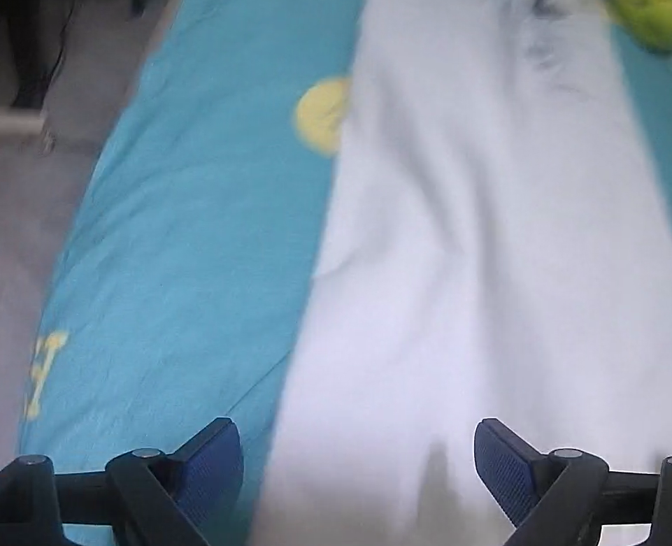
Pixel (422, 266) closer than 11 centimetres to the lens?

Nope

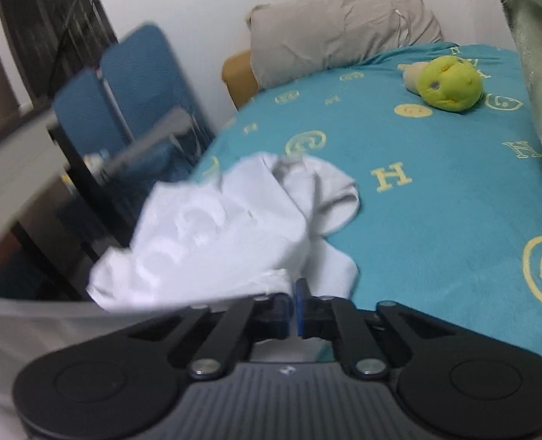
Pixel (267, 123) closer than 100 centimetres to the lens?

Yep

